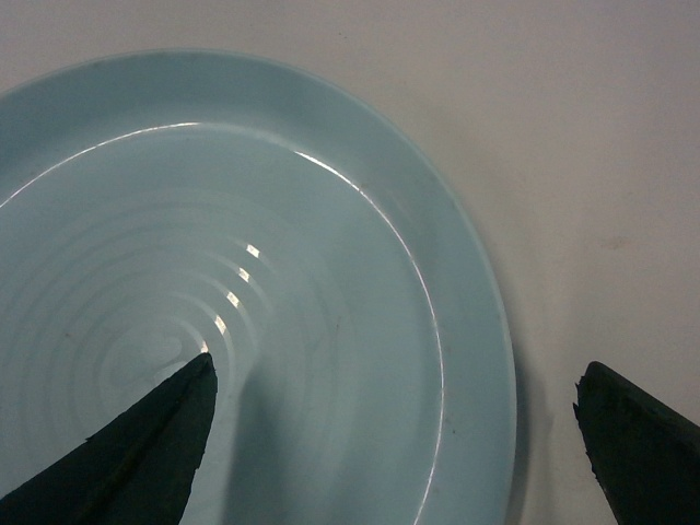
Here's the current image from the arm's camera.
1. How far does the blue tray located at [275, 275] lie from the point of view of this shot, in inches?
4.7
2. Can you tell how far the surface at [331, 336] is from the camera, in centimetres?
11.5
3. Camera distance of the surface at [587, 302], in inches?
4.7
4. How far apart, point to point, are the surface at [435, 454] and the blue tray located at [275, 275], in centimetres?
6.2
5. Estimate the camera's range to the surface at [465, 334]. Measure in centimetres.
11.2
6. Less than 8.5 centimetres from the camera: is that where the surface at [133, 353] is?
No.
